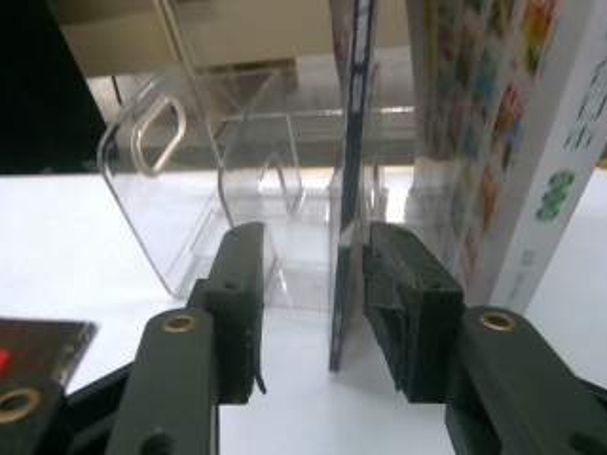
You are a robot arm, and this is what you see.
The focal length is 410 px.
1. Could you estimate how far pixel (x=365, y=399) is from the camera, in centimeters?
25.9
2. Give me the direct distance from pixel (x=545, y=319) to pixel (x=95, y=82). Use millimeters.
2817
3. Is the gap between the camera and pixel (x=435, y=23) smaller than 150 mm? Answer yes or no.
No.
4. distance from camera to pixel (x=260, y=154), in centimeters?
31.0
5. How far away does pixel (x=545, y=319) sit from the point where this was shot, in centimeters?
28.0
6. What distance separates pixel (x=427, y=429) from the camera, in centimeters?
24.1
